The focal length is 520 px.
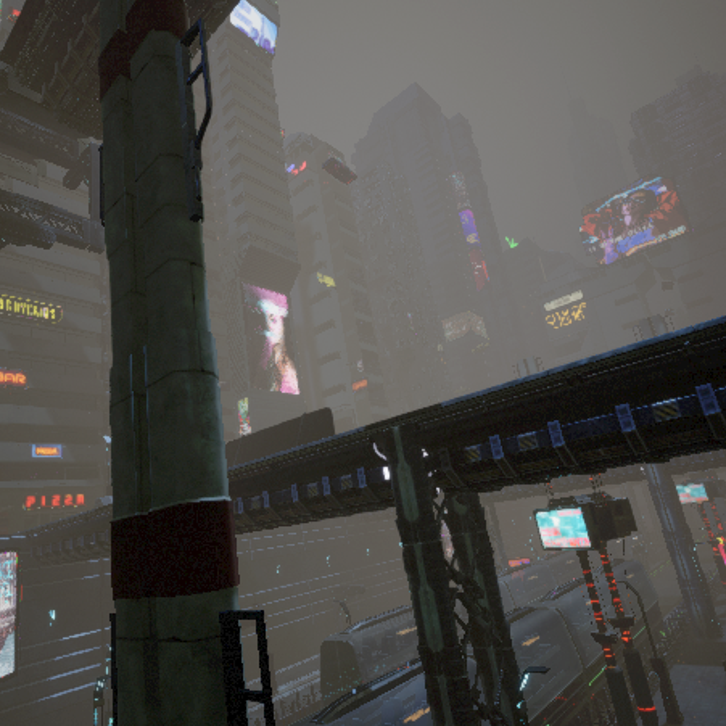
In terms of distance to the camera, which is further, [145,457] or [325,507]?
[325,507]

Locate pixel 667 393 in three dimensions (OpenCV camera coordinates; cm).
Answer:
(579, 62, 1039)

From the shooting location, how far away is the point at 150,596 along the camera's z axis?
675 centimetres

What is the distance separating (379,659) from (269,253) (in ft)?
171

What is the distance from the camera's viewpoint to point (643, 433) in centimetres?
1045

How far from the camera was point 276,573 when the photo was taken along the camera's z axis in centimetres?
4155

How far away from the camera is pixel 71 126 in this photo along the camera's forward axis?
2185 cm

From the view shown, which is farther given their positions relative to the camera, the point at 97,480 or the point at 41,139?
the point at 97,480

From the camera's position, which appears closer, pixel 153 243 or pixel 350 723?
pixel 153 243

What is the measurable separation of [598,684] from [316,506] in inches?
733

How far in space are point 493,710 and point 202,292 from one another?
12.0 meters

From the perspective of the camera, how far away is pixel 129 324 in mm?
7977

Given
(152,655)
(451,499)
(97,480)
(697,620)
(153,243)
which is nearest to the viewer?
(152,655)

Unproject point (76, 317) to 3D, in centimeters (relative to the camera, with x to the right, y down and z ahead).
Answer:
(-2601, -400, 4480)

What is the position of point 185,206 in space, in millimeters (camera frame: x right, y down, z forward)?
(-2769, -2399, 7885)

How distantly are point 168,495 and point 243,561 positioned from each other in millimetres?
36198

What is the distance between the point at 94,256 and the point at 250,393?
2222 centimetres

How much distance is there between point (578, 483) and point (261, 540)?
25.0m

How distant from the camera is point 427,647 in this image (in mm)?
12197

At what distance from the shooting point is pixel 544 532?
19.6m

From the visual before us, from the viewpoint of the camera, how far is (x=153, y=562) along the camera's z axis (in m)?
6.51

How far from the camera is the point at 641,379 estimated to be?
401 inches

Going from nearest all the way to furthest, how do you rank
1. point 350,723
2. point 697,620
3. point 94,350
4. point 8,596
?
point 350,723 < point 8,596 < point 697,620 < point 94,350
